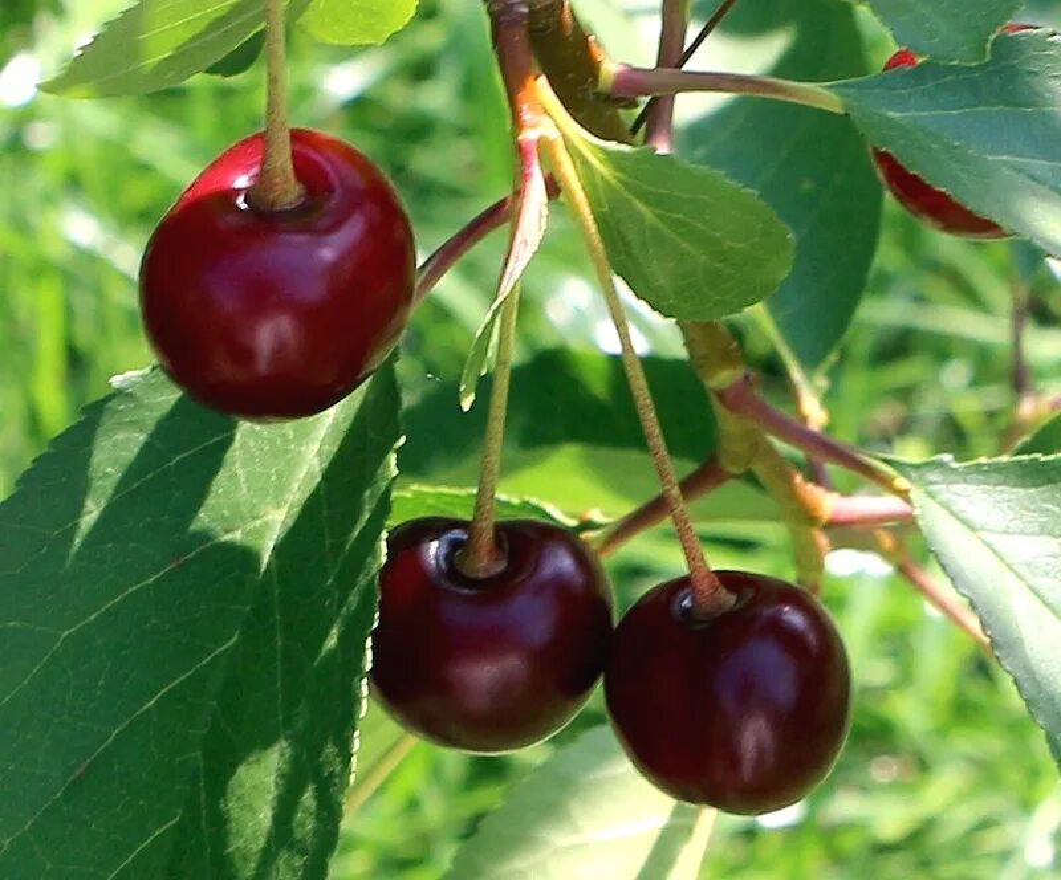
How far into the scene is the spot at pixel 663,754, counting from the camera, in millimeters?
around 230mm
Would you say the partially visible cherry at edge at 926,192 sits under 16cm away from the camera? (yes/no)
no
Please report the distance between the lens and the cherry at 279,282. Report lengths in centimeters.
around 20.2cm
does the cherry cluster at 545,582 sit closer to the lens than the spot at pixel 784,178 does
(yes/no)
yes
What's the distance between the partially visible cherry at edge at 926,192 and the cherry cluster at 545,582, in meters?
around 0.060m
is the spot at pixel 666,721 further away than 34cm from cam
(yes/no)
no
